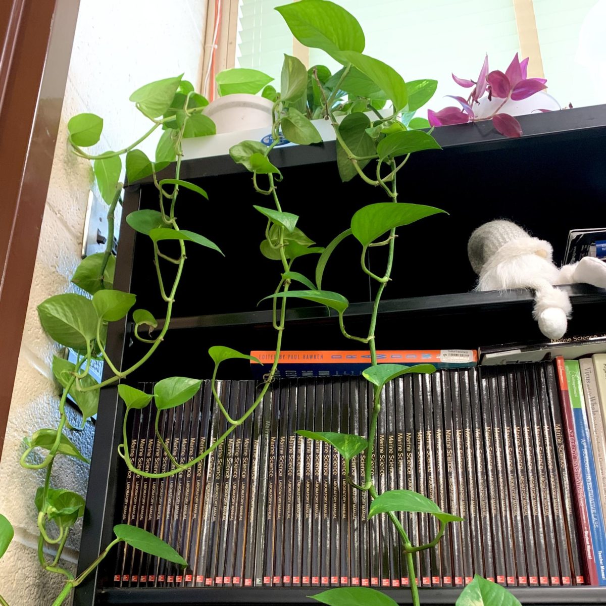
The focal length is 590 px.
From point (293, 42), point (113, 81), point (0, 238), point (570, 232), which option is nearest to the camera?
point (0, 238)

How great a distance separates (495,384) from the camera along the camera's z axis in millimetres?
738

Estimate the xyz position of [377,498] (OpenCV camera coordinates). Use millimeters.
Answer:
(67, 175, 529)

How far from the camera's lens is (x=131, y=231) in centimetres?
82

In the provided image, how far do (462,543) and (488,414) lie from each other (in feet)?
0.51

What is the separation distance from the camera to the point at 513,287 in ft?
2.40

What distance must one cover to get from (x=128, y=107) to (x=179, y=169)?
36cm

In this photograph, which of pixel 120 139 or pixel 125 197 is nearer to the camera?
pixel 125 197

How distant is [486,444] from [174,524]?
38 cm

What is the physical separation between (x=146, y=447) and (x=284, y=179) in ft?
1.34

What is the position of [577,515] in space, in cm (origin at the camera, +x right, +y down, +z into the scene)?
(30, 23, 65)

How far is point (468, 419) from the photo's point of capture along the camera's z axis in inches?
28.4

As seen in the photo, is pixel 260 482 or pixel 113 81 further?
pixel 113 81

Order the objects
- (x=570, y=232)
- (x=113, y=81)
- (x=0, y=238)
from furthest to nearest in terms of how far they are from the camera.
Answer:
(x=113, y=81) > (x=570, y=232) > (x=0, y=238)

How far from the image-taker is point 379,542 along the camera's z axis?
26.6 inches

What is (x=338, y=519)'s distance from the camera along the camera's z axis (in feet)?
2.27

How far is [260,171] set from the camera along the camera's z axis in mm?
759

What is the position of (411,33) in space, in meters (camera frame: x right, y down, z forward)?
(0.27, -0.67, 1.48)

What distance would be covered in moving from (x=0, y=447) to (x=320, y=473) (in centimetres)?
36

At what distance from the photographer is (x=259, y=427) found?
2.48ft

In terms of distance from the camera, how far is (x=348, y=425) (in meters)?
0.75

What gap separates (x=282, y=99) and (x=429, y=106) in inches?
25.5

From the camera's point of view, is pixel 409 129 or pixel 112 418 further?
pixel 409 129
